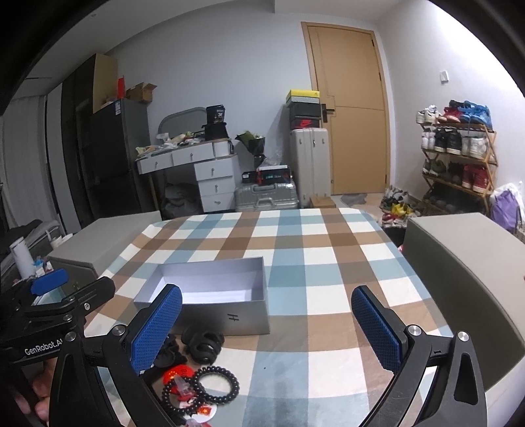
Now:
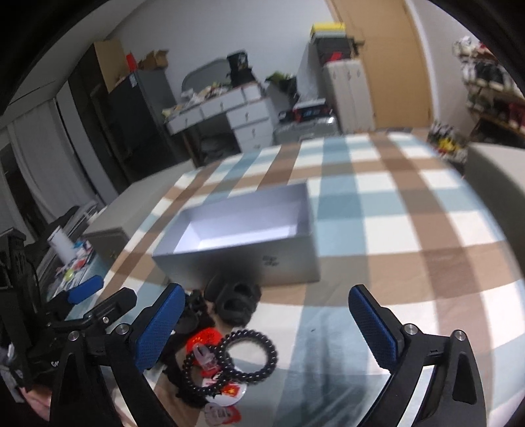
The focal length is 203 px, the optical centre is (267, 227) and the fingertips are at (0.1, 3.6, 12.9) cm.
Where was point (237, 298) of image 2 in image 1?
[206, 342]
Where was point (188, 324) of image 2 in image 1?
[166, 360]
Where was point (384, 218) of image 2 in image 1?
[324, 287]
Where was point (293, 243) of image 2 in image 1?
[250, 305]
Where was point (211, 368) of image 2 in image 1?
[187, 394]
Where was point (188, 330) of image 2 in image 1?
[166, 365]
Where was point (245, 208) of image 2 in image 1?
[210, 272]
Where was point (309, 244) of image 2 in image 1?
[262, 307]
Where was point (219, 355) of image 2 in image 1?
[194, 383]
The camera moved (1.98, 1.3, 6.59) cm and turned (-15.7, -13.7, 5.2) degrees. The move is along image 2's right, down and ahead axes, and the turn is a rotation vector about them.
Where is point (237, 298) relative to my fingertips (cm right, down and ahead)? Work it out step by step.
Match in image 1: (206, 342)
Lens distortion: too large to triangulate
Depth by eye: about 17.3 cm
Right of the camera: about -2.8 cm
Down from the camera: about 6.3 cm
Offset = (right, down, depth) - fingertips = (-2.8, 6.3, 17.3) - (0.1, 3.6, 12.9) = (-2.9, 2.7, 4.4) cm
Between the fingers? no
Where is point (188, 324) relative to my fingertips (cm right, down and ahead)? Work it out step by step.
Match in image 1: (166, 360)
Lens distortion: too large to triangulate
Depth by eye: about 17.3 cm
Right of the camera: about -7.8 cm
Down from the camera: about 9.5 cm
Offset = (right, down, depth) - fingertips = (-7.8, 9.5, 17.3) - (0.1, 3.6, 12.9) = (-7.9, 5.9, 4.4) cm
Between the fingers? no
